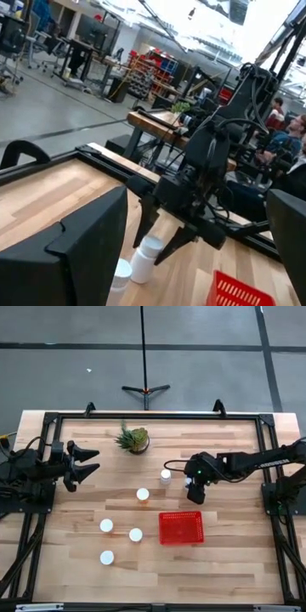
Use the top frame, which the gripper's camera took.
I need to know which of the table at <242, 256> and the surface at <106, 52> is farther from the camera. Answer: the surface at <106, 52>
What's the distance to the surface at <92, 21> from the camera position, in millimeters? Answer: 4851 millimeters
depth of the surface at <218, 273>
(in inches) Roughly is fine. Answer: 18 inches
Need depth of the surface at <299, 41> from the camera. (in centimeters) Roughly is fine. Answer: 163 centimeters
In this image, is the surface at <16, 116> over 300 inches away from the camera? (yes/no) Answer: no
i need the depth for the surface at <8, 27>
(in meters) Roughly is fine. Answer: 3.76 meters
